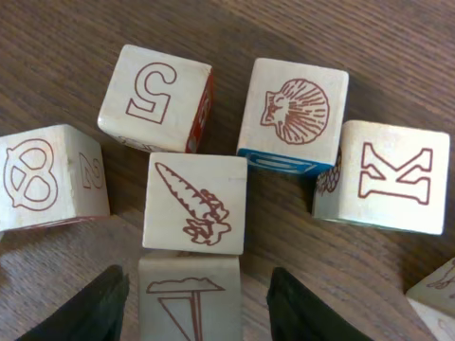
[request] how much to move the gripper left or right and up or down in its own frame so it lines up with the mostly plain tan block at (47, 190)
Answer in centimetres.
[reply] 4.6cm left, then 2.5cm up.
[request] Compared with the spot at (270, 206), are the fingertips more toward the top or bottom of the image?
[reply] Bottom.
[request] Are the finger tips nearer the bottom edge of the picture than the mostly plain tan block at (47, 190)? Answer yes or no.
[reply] Yes.
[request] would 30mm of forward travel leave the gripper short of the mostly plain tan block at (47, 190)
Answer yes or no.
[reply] No.
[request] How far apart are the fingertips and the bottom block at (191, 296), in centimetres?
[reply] 0.9cm.
